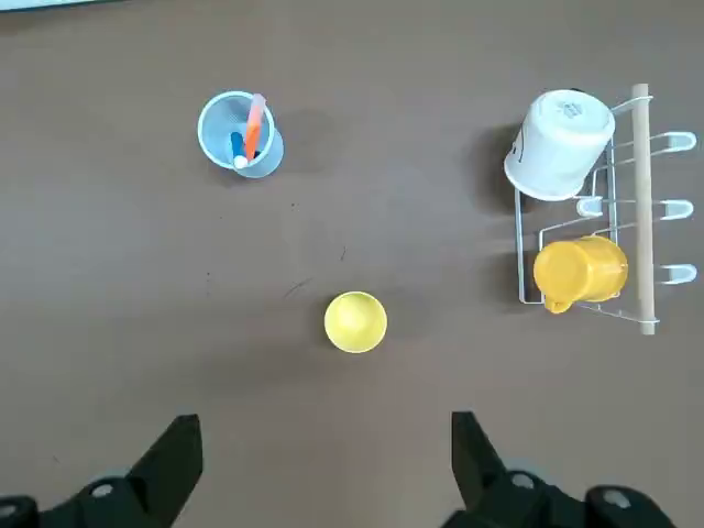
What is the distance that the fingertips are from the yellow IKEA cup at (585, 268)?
0.374 m
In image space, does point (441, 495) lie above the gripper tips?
no
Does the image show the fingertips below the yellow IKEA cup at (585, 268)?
yes
